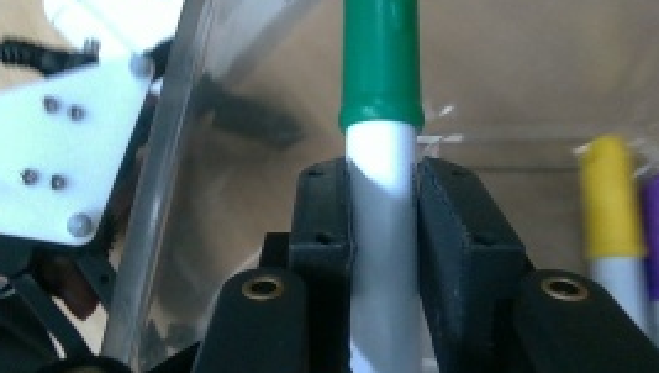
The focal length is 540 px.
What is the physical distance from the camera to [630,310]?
183 millimetres

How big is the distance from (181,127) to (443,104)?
0.149m

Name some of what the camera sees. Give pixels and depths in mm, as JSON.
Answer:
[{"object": "green-capped marker", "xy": [381, 48], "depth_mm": 111}]

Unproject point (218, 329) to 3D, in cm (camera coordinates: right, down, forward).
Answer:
(-1.4, 1.8, 6.6)

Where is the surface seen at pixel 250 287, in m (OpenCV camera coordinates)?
(-0.011, 0.014, 0.075)

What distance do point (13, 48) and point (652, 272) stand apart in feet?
0.748

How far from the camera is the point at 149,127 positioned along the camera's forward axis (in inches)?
6.87

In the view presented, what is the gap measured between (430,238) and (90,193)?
0.109 meters

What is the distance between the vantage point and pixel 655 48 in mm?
225

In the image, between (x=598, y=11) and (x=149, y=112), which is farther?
(x=598, y=11)

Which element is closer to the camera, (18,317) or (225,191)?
(225,191)

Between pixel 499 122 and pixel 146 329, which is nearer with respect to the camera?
pixel 146 329

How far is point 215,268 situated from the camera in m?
0.262

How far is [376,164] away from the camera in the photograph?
0.103 metres

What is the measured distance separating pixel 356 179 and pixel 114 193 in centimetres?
9.3

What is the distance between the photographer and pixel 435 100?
250 mm

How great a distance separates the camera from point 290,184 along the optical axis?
26.3cm

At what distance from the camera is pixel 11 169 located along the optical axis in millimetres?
149
